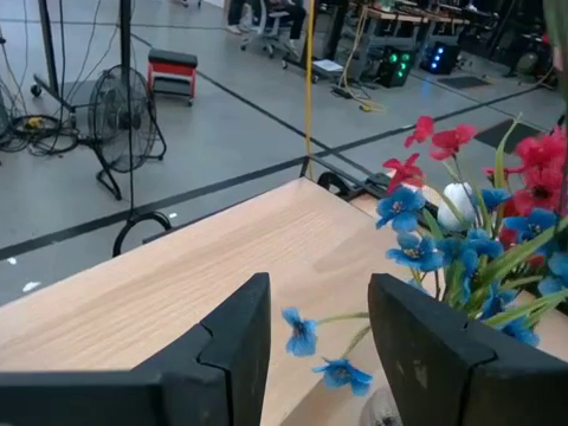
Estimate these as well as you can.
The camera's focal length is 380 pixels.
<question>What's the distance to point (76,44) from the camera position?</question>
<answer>roughly 3.10 m</answer>
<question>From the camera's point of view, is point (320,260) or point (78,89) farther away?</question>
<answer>point (78,89)</answer>
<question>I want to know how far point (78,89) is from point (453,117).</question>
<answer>roughly 3.56 m</answer>
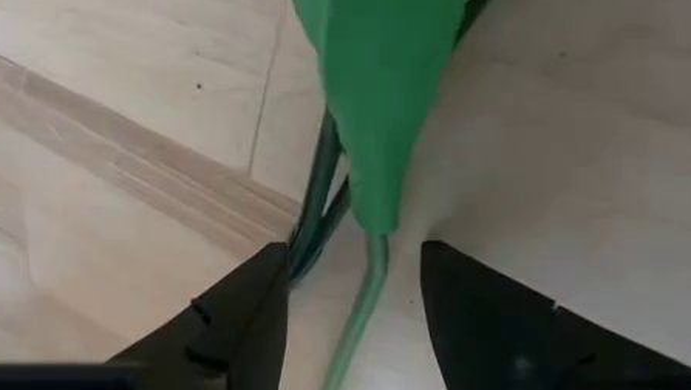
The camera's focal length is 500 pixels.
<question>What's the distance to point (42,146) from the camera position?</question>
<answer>roughly 0.14 m</answer>
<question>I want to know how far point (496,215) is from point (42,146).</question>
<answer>roughly 0.13 m</answer>
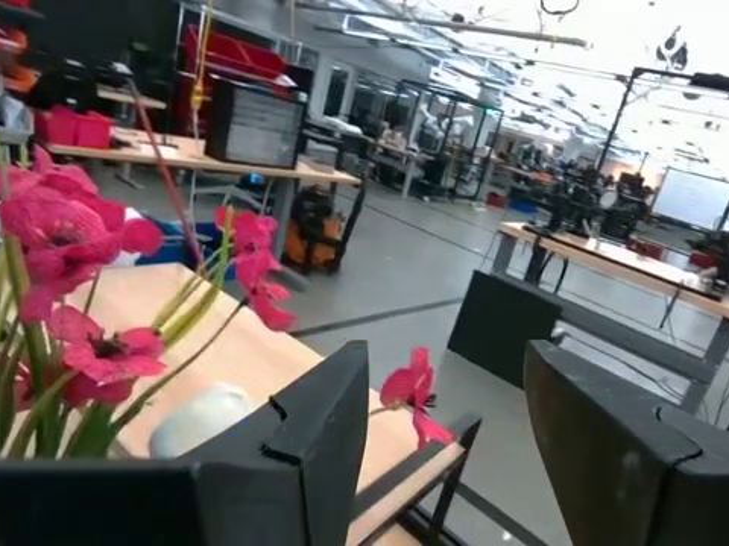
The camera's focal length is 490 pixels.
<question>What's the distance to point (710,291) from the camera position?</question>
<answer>roughly 2.17 m</answer>
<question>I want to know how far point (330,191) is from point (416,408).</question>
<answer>roughly 3.33 m</answer>
